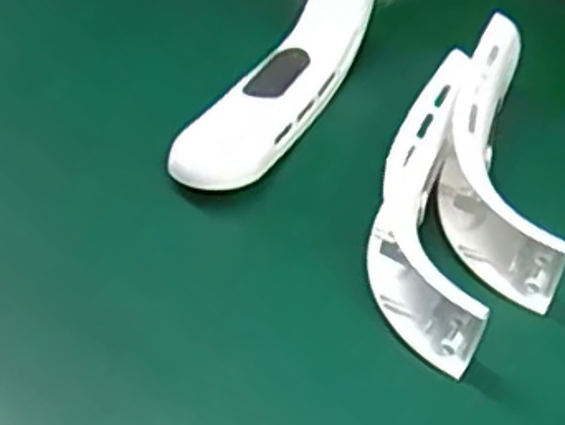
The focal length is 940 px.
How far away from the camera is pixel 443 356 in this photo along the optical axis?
0.397 metres

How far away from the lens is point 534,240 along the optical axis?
0.411 m

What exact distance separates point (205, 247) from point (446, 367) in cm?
14.7

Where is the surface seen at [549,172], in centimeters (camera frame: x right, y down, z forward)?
(13.7, -2.0, 48.0)

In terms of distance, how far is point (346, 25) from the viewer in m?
0.584

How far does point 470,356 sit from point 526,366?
28 millimetres

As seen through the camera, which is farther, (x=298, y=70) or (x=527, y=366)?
(x=298, y=70)

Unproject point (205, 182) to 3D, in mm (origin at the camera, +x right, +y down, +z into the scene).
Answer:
(-39, -15, 489)

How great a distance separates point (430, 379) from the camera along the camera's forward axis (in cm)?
39.7

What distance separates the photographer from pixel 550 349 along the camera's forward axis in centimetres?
41.1

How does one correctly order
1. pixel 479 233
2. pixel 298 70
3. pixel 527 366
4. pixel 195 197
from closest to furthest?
1. pixel 527 366
2. pixel 479 233
3. pixel 195 197
4. pixel 298 70

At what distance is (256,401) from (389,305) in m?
0.074

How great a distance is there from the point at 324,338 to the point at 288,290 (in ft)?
0.123

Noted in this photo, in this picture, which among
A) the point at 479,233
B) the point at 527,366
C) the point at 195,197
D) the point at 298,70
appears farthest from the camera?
the point at 298,70

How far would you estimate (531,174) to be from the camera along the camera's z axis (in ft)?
1.554

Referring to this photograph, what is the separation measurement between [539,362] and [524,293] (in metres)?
0.035

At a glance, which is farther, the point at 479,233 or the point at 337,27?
the point at 337,27

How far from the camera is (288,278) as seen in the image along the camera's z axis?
0.456m

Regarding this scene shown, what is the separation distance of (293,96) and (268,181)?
0.188 feet

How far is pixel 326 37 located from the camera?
0.580 metres

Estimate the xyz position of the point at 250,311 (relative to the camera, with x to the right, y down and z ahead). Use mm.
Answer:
(-15, 47, 445)

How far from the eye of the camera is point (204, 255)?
0.478 metres

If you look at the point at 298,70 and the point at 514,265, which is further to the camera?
the point at 298,70
